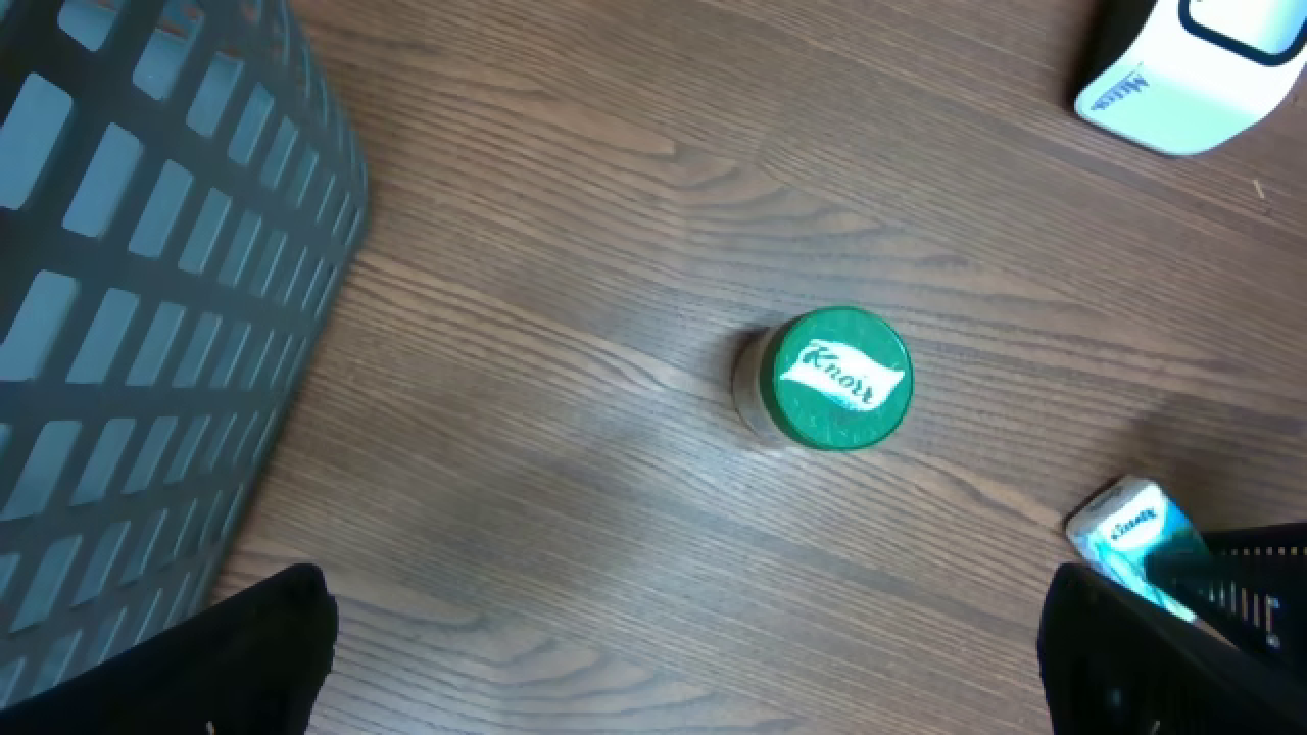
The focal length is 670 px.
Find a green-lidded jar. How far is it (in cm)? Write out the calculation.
Pixel: (824, 370)
Endpoints: (824, 309), (824, 450)
Size in pixels = 450 − 309 = 141 px
Actual size ≈ 6.3 cm
Distance = focal length × actual size / size in pixels = 670 × 6.3 / 141 = 29.9 cm
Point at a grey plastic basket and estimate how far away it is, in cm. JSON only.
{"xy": [184, 172], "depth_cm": 17.9}
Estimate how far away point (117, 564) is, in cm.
21.8
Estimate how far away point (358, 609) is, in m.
0.350
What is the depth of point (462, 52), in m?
0.377
